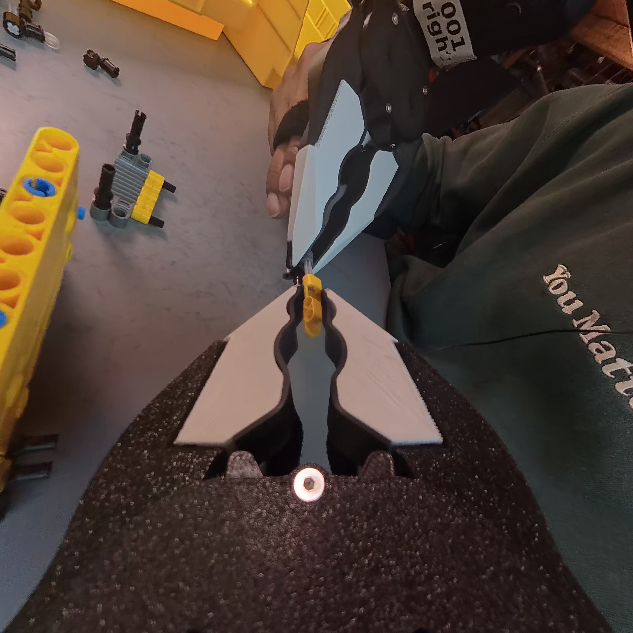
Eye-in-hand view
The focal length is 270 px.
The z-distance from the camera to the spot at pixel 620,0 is 3343 mm.
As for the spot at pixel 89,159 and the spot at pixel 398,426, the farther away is the spot at pixel 89,159.
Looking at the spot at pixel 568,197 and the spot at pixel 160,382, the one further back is the spot at pixel 568,197.
